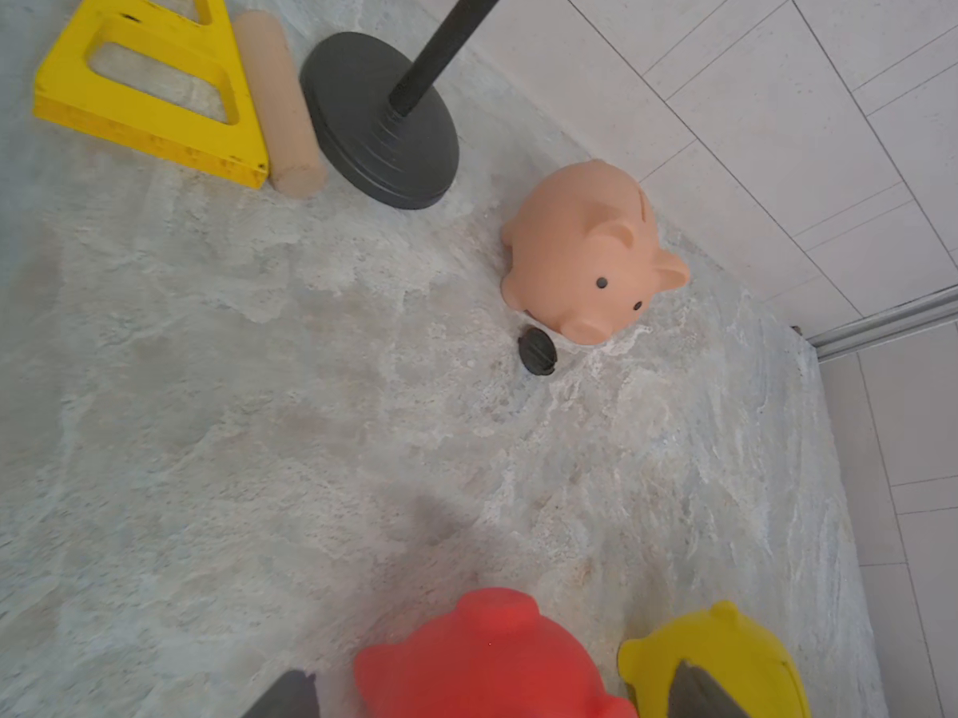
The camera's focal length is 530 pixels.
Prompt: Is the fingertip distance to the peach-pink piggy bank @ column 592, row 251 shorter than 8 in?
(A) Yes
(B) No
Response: (B)

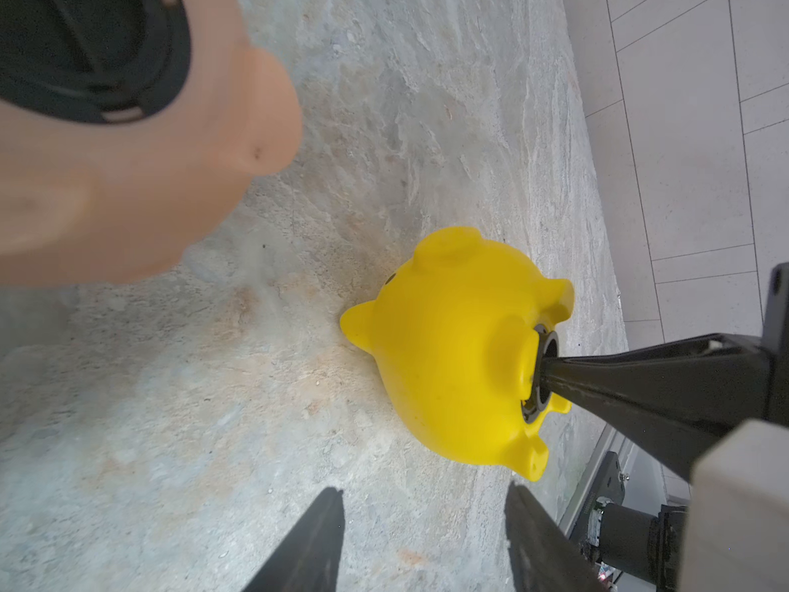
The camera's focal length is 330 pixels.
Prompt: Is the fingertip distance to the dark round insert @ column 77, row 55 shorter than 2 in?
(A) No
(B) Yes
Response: (A)

